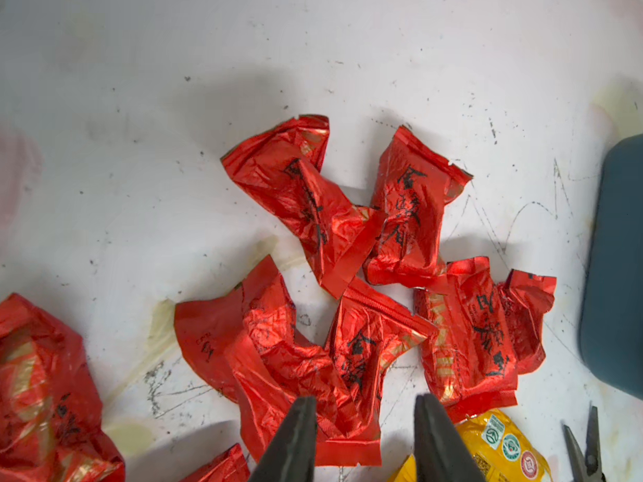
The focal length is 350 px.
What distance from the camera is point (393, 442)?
234 mm

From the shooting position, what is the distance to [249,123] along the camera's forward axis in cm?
19.5

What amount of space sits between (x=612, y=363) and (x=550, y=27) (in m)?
0.28

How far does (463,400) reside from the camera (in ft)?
0.70

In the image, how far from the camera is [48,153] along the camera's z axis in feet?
0.55

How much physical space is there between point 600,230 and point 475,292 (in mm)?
175

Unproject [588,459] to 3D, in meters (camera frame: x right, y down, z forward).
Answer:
(0.245, 0.187, 0.303)

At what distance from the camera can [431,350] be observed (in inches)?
8.50

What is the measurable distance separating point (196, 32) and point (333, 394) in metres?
0.19

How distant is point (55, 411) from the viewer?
5.90 inches

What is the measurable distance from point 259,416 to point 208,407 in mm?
39

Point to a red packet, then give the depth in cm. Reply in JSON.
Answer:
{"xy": [359, 345], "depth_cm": 20.0}

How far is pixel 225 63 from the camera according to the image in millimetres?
190

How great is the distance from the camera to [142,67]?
0.18m

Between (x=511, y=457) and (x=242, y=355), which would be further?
(x=511, y=457)

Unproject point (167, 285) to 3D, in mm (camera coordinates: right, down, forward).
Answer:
(-74, 20, 185)

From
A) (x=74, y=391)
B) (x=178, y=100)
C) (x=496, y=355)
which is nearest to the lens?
(x=74, y=391)

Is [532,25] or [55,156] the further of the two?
[532,25]
